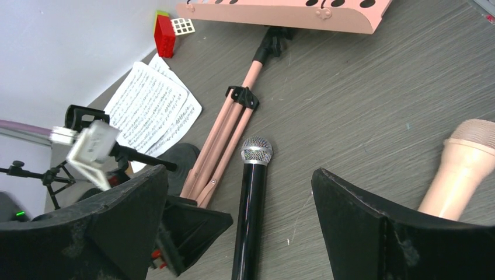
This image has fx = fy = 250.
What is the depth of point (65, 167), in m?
0.736
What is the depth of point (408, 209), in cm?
8.5
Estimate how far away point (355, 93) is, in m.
0.378
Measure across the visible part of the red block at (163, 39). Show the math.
True size ≈ 11.0 cm
Opposite edges: (161, 57), (167, 17)
Apparent size = √((167 - 161)² + (57 - 17)²) = 40 px
